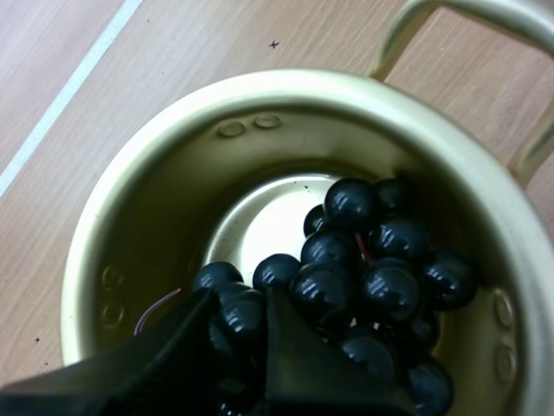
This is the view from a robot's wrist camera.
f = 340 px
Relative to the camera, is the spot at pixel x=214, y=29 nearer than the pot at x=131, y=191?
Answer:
No
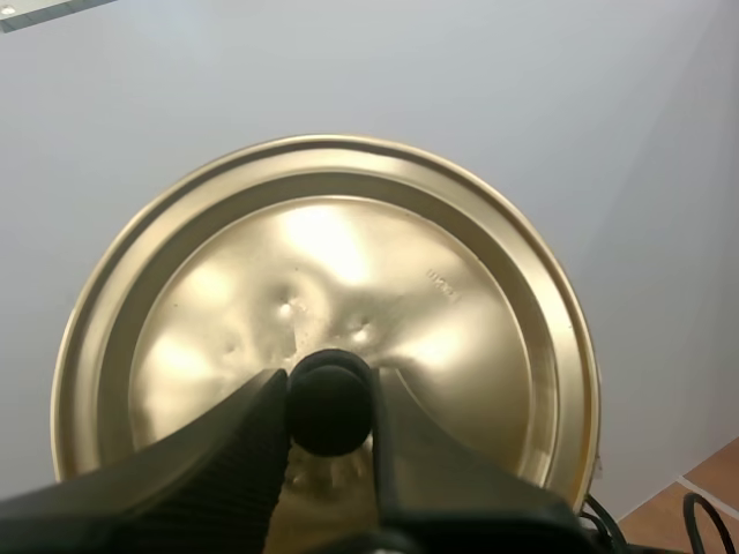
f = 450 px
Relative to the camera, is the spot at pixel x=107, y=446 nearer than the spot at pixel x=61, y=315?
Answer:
Yes
